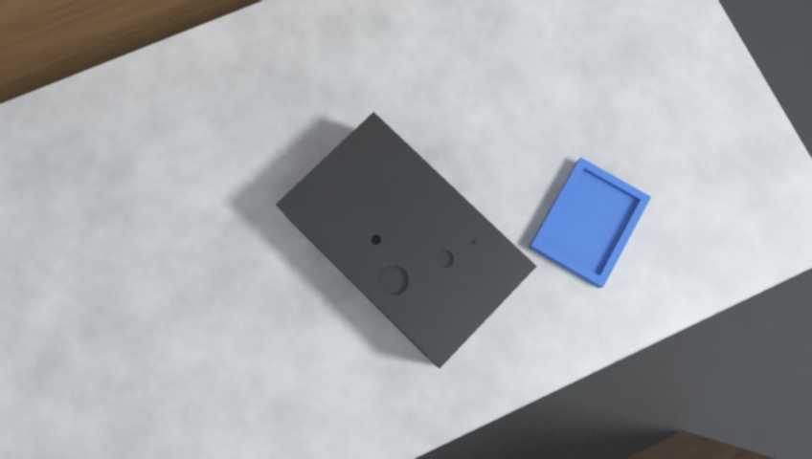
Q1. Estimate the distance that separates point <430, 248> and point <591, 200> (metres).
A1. 0.19 meters.

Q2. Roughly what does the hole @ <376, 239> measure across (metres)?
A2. 0.01 meters.

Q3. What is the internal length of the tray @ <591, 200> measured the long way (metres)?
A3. 0.09 meters.

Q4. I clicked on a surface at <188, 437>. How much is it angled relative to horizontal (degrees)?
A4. 0 degrees.

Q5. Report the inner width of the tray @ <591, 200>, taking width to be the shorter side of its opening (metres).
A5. 0.07 meters.

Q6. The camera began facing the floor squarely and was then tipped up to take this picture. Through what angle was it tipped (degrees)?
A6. 11 degrees.

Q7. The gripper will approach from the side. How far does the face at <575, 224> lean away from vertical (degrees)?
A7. 90 degrees.

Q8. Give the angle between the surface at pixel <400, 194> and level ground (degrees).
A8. 0 degrees.

